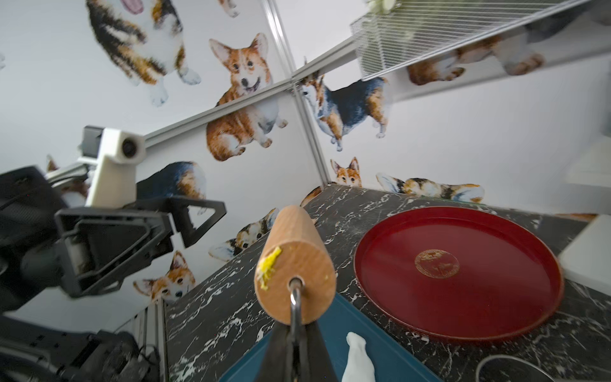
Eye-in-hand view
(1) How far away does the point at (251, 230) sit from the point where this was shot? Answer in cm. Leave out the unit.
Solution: 81.0
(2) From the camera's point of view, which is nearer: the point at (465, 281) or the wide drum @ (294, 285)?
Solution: wide drum @ (294, 285)
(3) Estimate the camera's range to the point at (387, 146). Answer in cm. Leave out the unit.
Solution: 65.8
